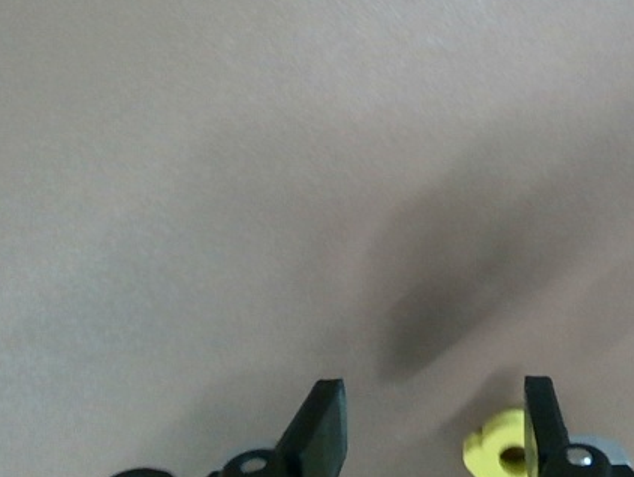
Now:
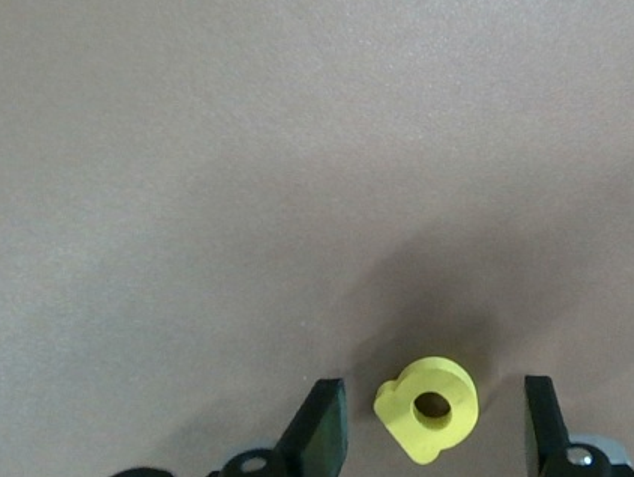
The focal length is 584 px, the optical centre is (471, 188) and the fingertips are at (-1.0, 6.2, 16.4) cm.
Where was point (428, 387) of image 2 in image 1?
[511, 441]
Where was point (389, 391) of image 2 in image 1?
[477, 447]
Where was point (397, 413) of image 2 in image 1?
[486, 466]
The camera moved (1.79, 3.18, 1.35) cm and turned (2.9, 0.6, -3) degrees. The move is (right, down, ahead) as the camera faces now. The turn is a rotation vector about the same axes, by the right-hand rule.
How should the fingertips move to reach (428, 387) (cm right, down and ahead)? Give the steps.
Same point in image 1: (511, 441)
Lens distortion: small
Without the rotation = (511, 441) rotated by (-2.9, -0.6, 3) degrees = (491, 478)
Disparity in y = 478 - 387 = 91 px
Pixels from centre = 478 - 188 = 290 px
Depth = (focal length * move down - pixels from centre * move ahead) / disparity = (584 * 3.18 - 290 * 1.35) / 91 = (1857.12 - 391.5) / 91 = 1465.62 / 91 = 16.1 cm
Right of the camera = (x - centre x) * depth / focal length = (428 - 471) * 16.1 / 584 = -1.2 cm
Down from the camera = (y - centre y) * depth / focal length = (387 - 188) * 16.1 / 584 = 5.5 cm
Offset = (right, down, depth) - fingertips = (-1.2, 5.5, 16.1) - (-1.0, 6.2, 16.4) = (-0.2, -0.7, -0.3) cm
Between the fingers? yes
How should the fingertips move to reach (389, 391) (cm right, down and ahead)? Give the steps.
Same point in image 1: (477, 447)
Lens distortion: small
Without the rotation = (477, 447) rotated by (-2.9, -0.6, 3) degrees = (456, 483)
Disparity in y = 483 - 391 = 92 px
Pixels from centre = 483 - 188 = 295 px
Depth = (focal length * move down - pixels from centre * move ahead) / disparity = (584 * 3.18 - 295 * 1.35) / 92 = (1857.12 - 398.25) / 92 = 1458.87 / 92 = 15.9 cm
Right of the camera = (x - centre x) * depth / focal length = (389 - 471) * 15.9 / 584 = -2.2 cm
Down from the camera = (y - centre y) * depth / focal length = (391 - 188) * 15.9 / 584 = 5.5 cm
Offset = (right, down, depth) - fingertips = (-2.2, 5.5, 15.9) - (-1.0, 6.2, 16.4) = (-1.2, -0.7, -0.5) cm
Between the fingers? yes
